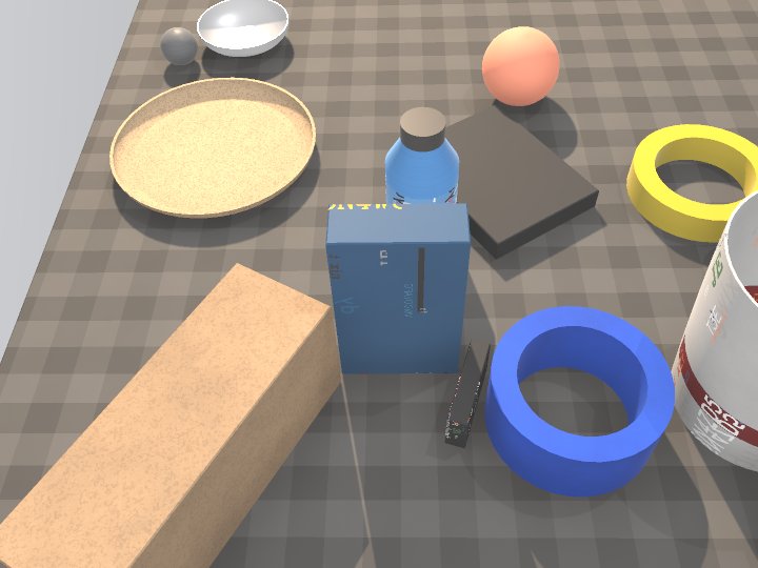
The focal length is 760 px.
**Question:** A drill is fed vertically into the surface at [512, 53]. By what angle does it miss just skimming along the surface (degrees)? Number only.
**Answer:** 52

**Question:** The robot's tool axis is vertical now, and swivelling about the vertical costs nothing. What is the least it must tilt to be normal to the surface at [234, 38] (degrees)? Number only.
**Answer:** 0

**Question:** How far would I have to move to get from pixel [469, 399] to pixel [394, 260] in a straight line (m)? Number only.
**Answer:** 0.10

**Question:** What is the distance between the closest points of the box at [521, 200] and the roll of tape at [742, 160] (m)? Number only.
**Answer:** 0.03

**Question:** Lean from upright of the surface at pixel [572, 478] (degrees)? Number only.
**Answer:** 0

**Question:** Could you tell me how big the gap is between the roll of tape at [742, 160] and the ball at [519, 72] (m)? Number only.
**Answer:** 0.09

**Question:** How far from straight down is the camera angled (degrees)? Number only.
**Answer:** 38

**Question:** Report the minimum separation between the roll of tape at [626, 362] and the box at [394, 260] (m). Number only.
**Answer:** 0.02

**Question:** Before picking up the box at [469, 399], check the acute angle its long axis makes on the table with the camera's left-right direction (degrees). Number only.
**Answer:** 72

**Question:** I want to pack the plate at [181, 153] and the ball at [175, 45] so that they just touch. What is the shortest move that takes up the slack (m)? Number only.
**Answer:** 0.04

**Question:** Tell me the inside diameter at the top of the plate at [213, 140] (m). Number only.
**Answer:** 0.17

